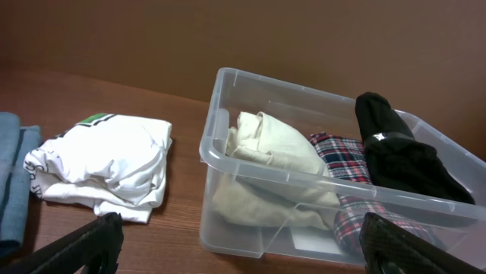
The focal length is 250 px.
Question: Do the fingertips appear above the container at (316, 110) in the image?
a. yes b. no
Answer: b

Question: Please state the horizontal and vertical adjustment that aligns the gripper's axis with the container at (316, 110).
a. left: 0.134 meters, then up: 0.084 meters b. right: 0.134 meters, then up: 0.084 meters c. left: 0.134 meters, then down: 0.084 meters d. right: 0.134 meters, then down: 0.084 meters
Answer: d

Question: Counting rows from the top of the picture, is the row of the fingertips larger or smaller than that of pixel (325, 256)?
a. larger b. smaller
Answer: b

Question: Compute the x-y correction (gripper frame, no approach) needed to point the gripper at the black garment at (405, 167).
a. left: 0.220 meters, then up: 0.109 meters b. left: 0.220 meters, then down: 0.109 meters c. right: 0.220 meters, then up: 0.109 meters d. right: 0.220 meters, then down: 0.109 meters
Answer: d

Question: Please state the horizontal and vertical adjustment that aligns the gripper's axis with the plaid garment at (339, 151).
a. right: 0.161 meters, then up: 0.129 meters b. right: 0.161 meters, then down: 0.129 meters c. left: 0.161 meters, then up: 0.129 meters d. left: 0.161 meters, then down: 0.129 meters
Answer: b

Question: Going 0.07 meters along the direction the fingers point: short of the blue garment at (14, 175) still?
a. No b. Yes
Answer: b

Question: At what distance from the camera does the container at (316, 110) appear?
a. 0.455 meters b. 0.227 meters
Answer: a

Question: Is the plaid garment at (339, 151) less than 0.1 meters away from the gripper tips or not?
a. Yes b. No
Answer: b

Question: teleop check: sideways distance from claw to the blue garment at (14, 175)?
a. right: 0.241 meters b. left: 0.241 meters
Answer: b

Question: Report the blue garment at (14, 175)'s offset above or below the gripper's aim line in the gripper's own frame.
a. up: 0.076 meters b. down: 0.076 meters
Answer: b

